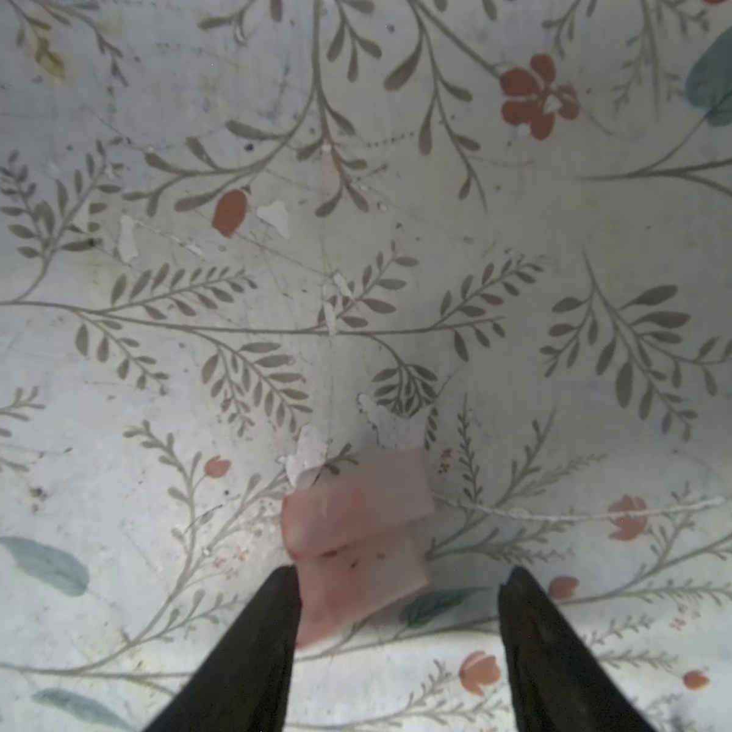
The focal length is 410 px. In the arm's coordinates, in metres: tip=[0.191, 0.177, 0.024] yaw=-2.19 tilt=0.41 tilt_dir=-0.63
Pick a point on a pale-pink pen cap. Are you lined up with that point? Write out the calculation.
Pale-pink pen cap: pixel (355, 520)
Spot straight below the gripper: (398, 561)
Gap right in the image ≈ -0.011 m
Gap up in the image ≈ 0.012 m
Image right, in the arm's axes = (cos(yaw), sin(yaw)) = (cos(-2.19), sin(-2.19)) = (-0.580, -0.814)
Image up, in the arm's axes = (-sin(yaw), cos(yaw)) = (0.814, -0.580)
Move = gap right × image right + gap up × image up = -0.011 × (-0.580, -0.814) + 0.012 × (0.814, -0.580) = (0.016, 0.002) m
New position = tip + move = (0.191, 0.177) + (0.016, 0.002) = (0.207, 0.179) m
Length of the move = √(0.016² + 0.002²) = 0.016 m
Lined up (within 0.02 m)? 0.016 < 0.02, so yes
